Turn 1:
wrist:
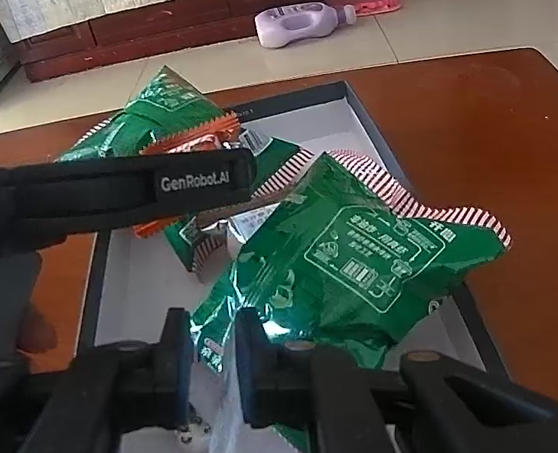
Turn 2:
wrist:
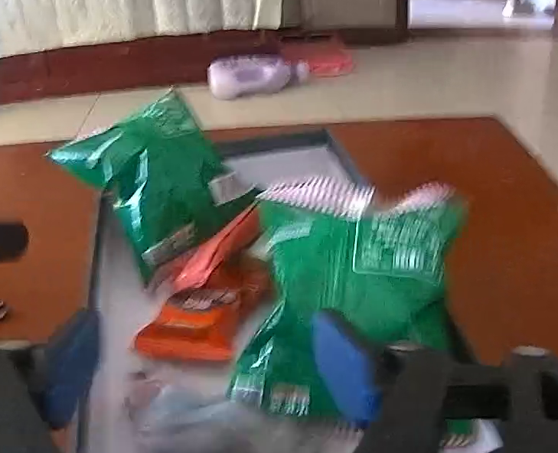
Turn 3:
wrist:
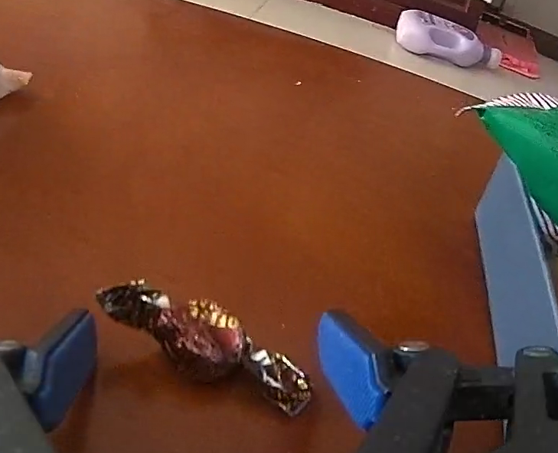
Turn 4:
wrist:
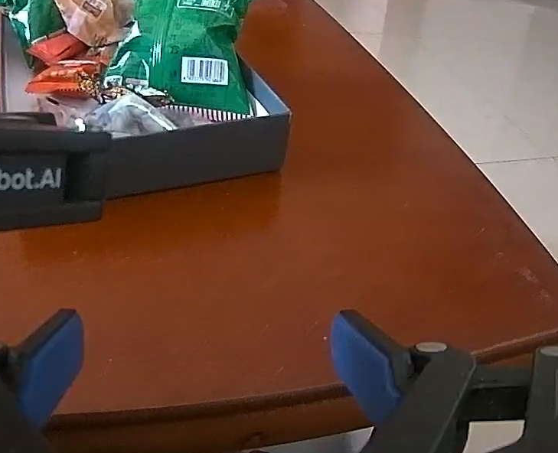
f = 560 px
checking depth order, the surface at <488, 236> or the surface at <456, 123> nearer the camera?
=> surface at <488, 236>
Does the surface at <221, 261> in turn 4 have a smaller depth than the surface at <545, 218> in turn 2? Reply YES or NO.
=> YES.
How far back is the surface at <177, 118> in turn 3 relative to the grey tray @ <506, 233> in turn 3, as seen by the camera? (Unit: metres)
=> 0.053
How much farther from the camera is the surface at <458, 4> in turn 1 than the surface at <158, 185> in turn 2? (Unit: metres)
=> 1.491
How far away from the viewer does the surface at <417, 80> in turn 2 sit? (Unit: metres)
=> 1.895
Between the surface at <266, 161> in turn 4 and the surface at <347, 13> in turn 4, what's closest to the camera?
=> surface at <266, 161> in turn 4
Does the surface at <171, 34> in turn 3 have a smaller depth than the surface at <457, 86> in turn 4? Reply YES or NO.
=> YES.
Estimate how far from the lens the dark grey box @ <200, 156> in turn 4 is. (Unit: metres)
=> 0.325
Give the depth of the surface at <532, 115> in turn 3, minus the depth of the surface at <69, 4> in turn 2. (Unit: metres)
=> -1.529
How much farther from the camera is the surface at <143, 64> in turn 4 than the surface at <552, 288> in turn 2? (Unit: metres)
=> 0.055
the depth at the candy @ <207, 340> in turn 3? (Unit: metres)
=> 0.159
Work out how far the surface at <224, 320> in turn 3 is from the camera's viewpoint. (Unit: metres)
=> 0.164
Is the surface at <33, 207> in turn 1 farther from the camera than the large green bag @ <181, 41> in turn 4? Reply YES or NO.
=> NO.
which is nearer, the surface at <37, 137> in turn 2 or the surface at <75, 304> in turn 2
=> surface at <75, 304> in turn 2
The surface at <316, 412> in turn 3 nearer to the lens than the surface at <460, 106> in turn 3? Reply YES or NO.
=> YES.
